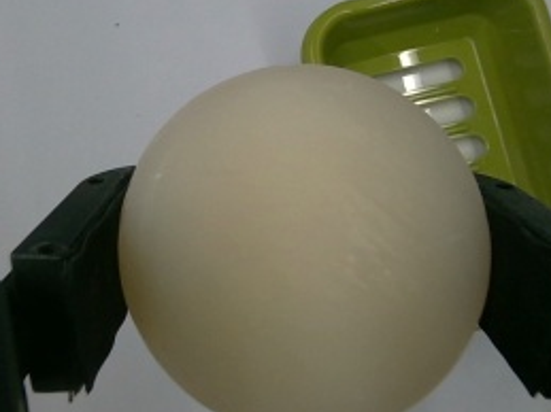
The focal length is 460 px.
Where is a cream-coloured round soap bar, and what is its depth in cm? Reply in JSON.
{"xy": [305, 245], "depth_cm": 7.0}
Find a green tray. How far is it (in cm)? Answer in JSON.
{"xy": [452, 37], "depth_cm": 19.6}
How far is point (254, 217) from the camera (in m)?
0.071
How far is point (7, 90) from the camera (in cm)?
21.9
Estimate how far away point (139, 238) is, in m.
0.077
